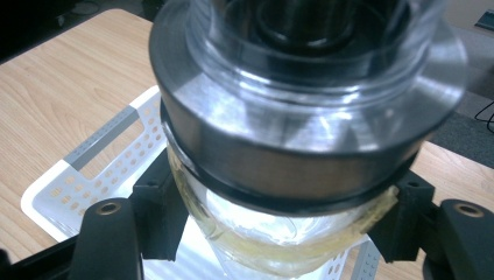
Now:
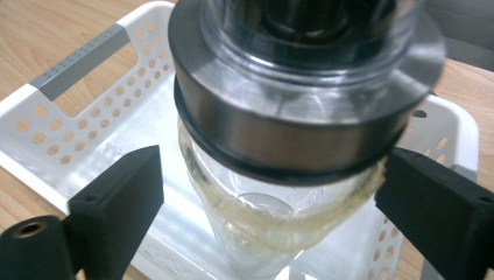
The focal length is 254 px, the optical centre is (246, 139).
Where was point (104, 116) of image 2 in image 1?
[114, 175]
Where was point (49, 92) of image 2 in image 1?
[77, 165]
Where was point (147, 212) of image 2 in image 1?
on the gripper
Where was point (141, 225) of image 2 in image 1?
on the gripper
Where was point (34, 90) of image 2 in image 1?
[67, 165]
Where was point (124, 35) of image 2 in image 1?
[135, 114]
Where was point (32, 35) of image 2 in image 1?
[51, 89]
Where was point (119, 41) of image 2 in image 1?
[131, 119]
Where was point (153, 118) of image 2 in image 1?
hidden
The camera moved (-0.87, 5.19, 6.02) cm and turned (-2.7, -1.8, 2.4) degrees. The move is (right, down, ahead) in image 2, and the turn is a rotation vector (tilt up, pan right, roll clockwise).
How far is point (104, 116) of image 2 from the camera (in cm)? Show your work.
Match in image 1: (114, 175)
Lens distortion: small
With the camera's turn undone = (114, 175) rotated by (2.7, 1.8, -2.4) degrees = (126, 168)
Parallax in y = 168 - 116 = 52 px
Pixels from centre = 168 - 139 = 29 px
Depth = (focal length * move down - pixels from centre * move ahead) / parallax = (254 * 5.19 - 29 * 6.02) / 52 = (1318.26 - 174.58) / 52 = 1143.68 / 52 = 22.0 cm
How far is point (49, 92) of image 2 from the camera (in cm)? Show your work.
Match in image 1: (77, 165)
Lens distortion: small
With the camera's turn undone = (77, 165) rotated by (2.7, 1.8, -2.4) degrees = (90, 159)
Parallax in y = 159 - 92 = 67 px
Pixels from centre = 159 - 139 = 20 px
Depth = (focal length * move down - pixels from centre * move ahead) / parallax = (254 * 5.19 - 20 * 6.02) / 67 = (1318.26 - 120.4) / 67 = 1197.86 / 67 = 17.9 cm
